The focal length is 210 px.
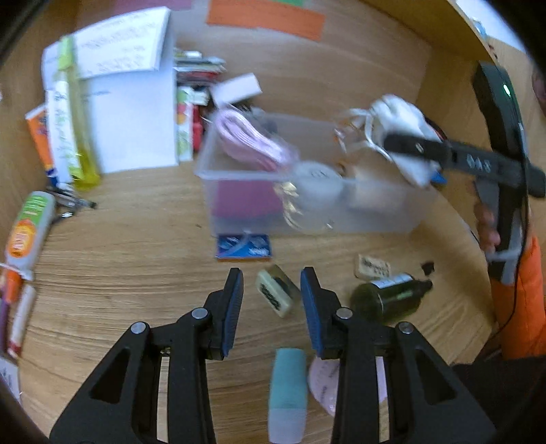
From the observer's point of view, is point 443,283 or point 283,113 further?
point 283,113

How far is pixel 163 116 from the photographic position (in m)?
0.22

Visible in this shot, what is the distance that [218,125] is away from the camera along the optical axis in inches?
8.35

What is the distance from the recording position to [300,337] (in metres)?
0.14

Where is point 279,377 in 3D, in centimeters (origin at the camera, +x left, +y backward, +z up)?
(-0.4, -10.6, -10.0)

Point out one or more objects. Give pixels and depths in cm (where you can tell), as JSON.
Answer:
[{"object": "tabletop", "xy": [119, 266], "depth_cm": 14.9}, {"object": "green bottle", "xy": [389, 295]}, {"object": "blue card", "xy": [243, 246], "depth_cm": 18.5}, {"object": "bin", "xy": [307, 205], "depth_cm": 18.1}, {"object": "small box", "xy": [277, 293], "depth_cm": 14.8}]

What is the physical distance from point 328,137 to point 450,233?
0.927 ft

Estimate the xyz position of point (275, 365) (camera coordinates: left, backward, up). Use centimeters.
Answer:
(-0.2, -11.3, -9.5)

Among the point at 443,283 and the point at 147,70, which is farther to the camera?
the point at 443,283

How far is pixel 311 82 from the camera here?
34.6 centimetres

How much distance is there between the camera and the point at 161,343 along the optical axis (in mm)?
60

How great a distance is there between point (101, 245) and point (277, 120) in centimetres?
26.6

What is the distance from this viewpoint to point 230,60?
0.28 m

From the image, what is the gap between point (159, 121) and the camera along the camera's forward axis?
8.72 inches

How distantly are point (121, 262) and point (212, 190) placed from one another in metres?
0.11

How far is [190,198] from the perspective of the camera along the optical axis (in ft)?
0.74

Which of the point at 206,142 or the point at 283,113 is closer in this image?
the point at 206,142

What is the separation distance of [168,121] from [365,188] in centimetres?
24.7
